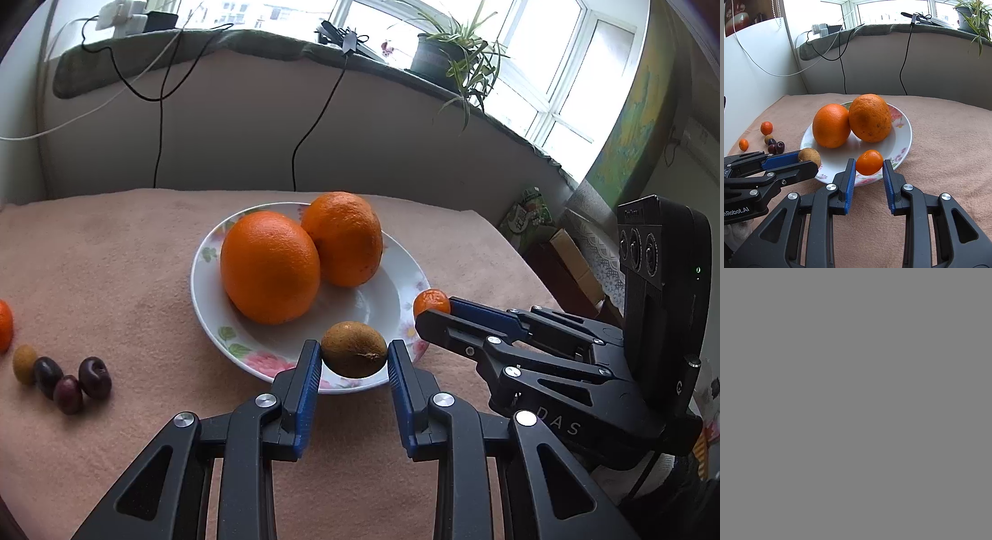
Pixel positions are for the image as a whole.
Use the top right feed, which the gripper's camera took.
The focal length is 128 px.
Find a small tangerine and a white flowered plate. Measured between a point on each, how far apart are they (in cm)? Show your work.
Small tangerine: at (869, 162), depth ~ 11.7 cm
White flowered plate: at (905, 132), depth ~ 18.2 cm
Gap in the image plane ~ 6.0 cm
Depth gap = 18.2 - 11.7 = 6.5 cm
Straight-line distance = sqrt(gap in the image plane**2 + depth gap**2) = sqrt(6.0**2 + 6.5**2) = 8.8 cm
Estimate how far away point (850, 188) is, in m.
0.083
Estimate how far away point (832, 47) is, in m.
0.395
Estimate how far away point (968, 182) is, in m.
0.128
